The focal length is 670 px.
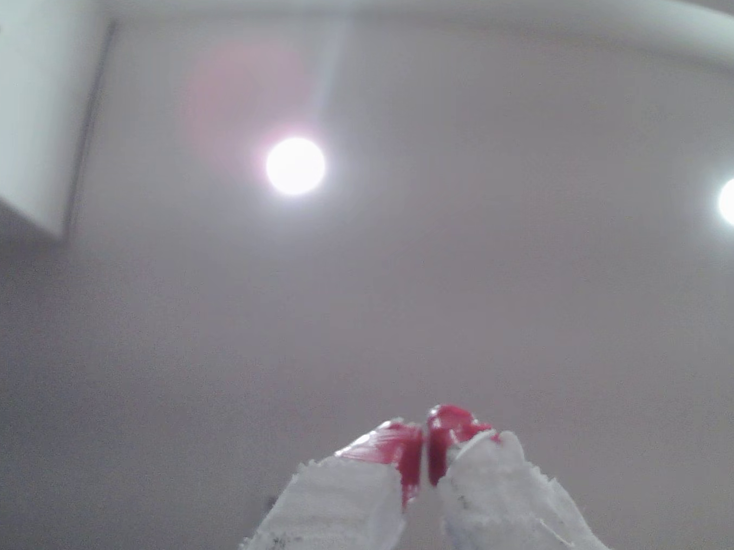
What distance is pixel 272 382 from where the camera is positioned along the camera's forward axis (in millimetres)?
963

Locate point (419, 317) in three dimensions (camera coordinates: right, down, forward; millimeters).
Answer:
(76, 62, 978)

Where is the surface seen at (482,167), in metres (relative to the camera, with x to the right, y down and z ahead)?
(0.178, -0.167, 1.013)

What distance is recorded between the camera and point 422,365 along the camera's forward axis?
0.967 metres

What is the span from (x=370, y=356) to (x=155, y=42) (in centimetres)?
64.8

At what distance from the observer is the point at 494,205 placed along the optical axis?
1004mm

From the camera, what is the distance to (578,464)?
94.3 centimetres

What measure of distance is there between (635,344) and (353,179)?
1.674 feet

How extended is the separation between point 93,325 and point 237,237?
0.273 metres

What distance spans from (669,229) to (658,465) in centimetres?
38.9

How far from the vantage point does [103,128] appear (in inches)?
40.26

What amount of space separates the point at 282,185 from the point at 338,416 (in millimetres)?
356

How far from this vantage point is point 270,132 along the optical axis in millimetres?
1021

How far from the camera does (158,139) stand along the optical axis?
1.020 m

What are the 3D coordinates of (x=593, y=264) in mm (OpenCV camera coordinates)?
(351, -18, 991)

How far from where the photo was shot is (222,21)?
104.6 centimetres

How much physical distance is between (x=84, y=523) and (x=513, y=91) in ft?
3.274

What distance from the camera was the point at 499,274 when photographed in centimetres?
98.9
